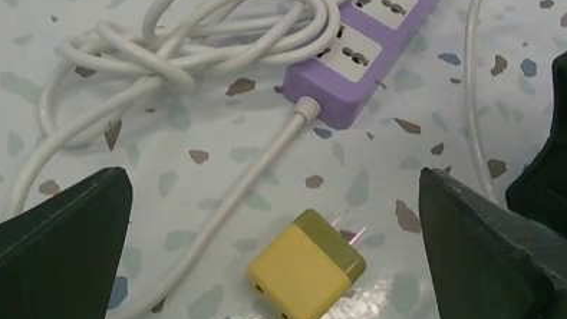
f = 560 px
Q1. Which border of the frame, right or left, lies nearest the power strip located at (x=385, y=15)?
A1. right

Q2. Does dragging the power strip rightward take it away from the middle of the image?
A2. yes

